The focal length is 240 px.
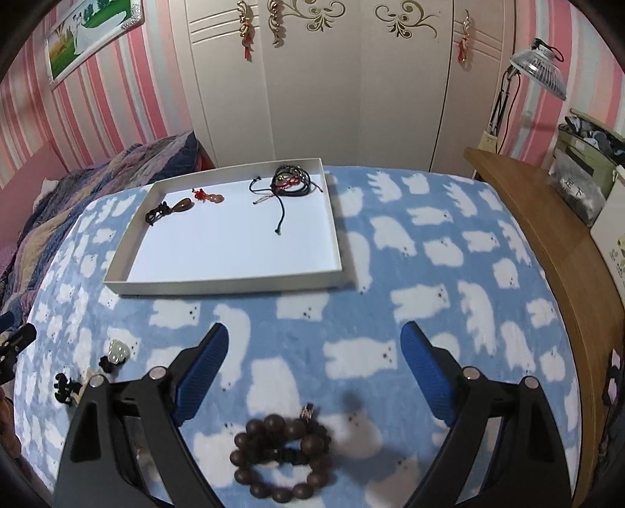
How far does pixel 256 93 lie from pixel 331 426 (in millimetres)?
1136

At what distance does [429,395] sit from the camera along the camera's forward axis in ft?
0.245

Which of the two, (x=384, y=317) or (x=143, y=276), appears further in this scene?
(x=143, y=276)

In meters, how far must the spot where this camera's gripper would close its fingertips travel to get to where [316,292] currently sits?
0.147

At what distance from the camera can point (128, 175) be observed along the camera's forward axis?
95.6 centimetres

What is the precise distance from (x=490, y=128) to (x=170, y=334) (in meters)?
1.267

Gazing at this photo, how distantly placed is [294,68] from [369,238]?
0.895 meters

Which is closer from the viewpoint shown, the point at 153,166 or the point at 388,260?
the point at 388,260

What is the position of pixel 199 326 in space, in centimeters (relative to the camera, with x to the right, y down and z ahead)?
(-13.2, 8.1, 24.9)

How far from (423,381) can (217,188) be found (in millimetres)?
432

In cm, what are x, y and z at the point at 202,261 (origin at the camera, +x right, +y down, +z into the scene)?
(-15.3, 0.6, 30.6)

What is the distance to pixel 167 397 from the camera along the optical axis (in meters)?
0.061

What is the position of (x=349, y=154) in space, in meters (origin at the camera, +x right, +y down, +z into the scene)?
(0.179, -0.506, 1.107)

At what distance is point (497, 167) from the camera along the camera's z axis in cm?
47.6

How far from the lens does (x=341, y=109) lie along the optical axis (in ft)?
3.039

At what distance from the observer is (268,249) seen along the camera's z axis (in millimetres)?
315

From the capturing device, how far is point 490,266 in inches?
11.05

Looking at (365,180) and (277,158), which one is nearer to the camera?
(365,180)

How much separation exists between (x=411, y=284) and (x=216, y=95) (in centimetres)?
110.1

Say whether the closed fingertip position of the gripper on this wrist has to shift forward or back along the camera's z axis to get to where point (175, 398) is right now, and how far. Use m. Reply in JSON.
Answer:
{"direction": "back", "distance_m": 0.069}

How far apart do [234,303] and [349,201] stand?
0.756 ft

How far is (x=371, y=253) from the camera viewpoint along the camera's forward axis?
0.307 m

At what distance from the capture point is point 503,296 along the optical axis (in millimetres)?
250

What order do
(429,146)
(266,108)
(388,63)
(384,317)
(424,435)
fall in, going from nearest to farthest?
(424,435) < (384,317) < (388,63) < (266,108) < (429,146)

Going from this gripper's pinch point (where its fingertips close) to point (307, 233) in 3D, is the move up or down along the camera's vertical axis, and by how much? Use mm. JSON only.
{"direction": "up", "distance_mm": 68}

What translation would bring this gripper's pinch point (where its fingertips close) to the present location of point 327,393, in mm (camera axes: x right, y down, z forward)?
(13, 95, 75)

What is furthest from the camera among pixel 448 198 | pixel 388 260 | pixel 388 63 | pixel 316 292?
pixel 388 63
